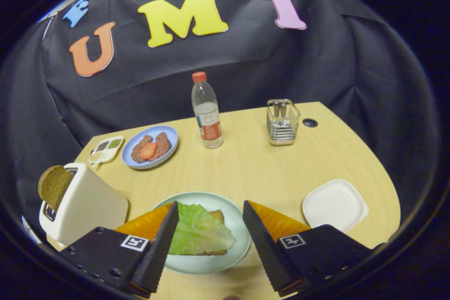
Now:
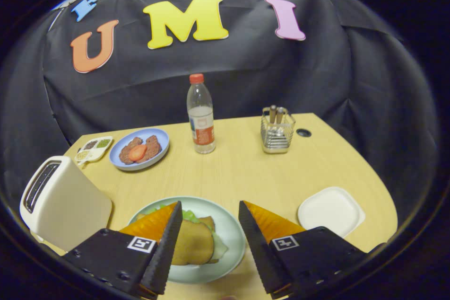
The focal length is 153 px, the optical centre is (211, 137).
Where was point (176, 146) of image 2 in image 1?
[185, 142]
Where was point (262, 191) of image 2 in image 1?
[269, 184]
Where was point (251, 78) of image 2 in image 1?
[255, 69]
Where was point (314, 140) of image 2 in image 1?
[320, 130]
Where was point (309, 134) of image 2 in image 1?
[315, 123]
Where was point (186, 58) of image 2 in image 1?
[189, 54]
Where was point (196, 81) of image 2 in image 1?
[199, 79]
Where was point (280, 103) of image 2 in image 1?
[286, 92]
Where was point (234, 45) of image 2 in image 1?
[235, 38]
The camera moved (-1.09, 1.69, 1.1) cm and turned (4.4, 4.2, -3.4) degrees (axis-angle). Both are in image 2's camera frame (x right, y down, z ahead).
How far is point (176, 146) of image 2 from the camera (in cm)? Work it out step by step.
Match in image 1: (185, 142)
Lens distortion: small
Corrected for the turn = (185, 142) rotated by (-4.4, -4.2, 3.4) degrees = (173, 152)
Disparity in y = 152 - 146 = 6 px, too small to triangulate
Depth ≈ 48.0 cm
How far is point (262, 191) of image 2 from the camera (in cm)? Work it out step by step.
Match in image 1: (269, 184)
Lens distortion: too large to triangulate
Depth ≈ 28.8 cm
